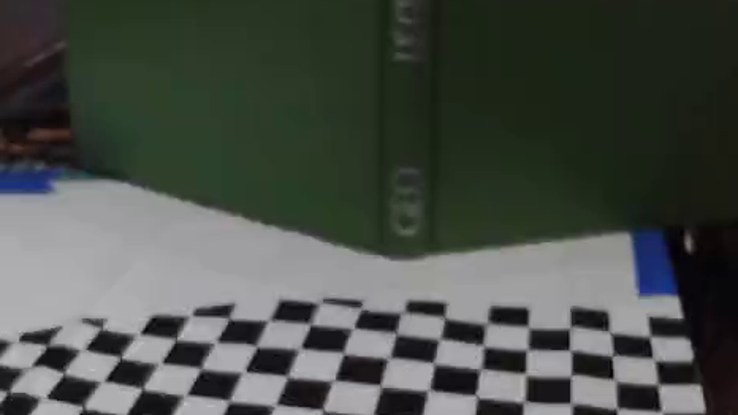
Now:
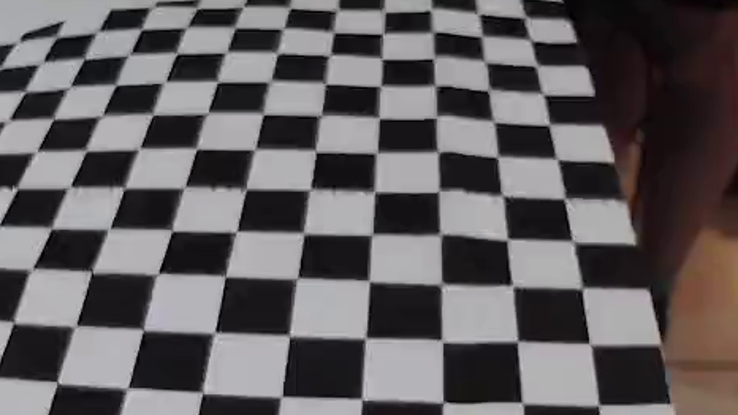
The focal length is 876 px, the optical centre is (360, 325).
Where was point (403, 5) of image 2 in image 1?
[545, 322]
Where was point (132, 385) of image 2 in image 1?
out of view
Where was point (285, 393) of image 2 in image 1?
out of view
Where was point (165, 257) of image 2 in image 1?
out of view
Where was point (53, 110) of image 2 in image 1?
[230, 394]
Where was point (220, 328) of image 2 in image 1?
out of view
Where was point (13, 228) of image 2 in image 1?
out of view
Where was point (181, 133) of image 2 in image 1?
out of view
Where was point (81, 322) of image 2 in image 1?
out of view
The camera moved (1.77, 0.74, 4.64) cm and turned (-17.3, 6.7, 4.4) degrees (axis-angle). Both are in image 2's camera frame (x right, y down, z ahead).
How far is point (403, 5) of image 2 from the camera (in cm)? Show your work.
In image 1: (545, 322)
Lens distortion: too large to triangulate
Estimated depth ≈ 34.9 cm
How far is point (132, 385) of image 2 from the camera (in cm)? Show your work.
In image 1: out of view, so can't triangulate
Estimated depth ≈ 21.8 cm
